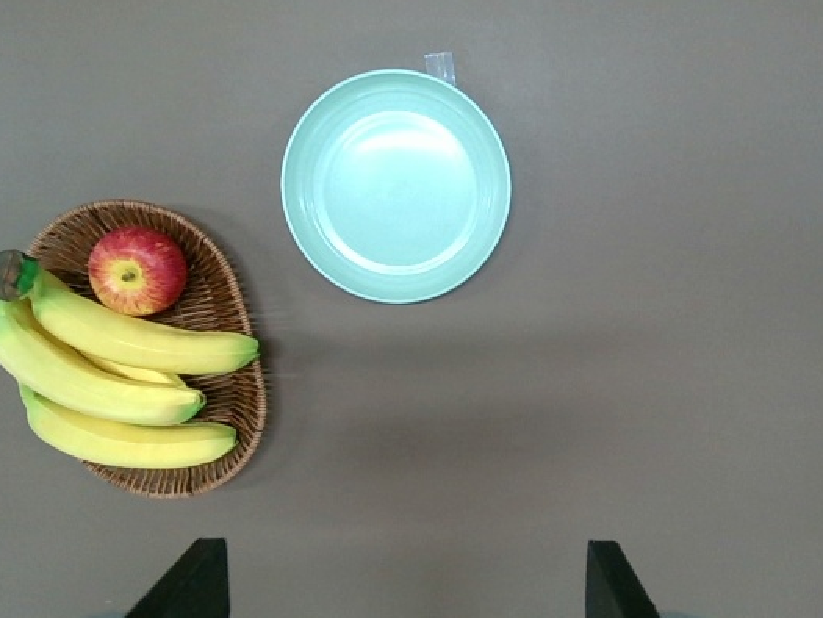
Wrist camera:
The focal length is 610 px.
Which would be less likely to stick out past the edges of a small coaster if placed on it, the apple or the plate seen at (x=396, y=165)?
the apple
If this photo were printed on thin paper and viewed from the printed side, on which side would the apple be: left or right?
left
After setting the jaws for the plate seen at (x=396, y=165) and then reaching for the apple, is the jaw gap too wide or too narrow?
too wide
